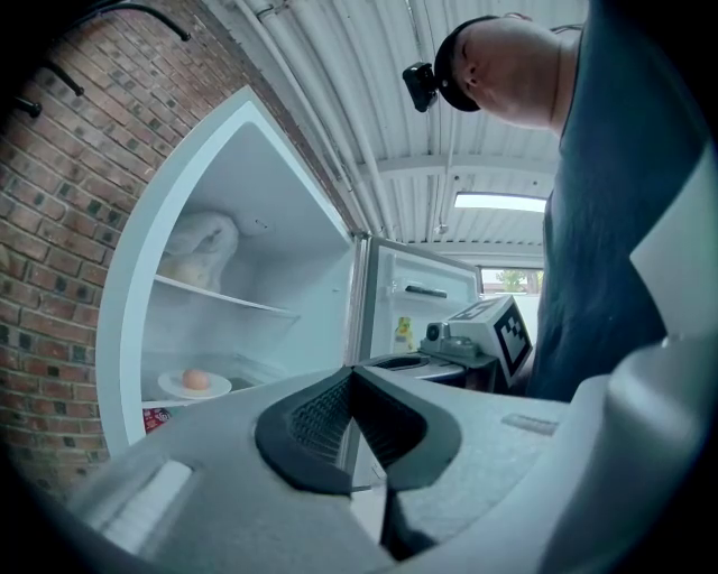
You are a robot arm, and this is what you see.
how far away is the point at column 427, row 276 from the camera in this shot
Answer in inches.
20.8
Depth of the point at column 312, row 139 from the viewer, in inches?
48.2
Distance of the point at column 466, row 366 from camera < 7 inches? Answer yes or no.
yes
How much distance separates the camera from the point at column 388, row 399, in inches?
3.0
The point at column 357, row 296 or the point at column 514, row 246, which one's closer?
point at column 357, row 296
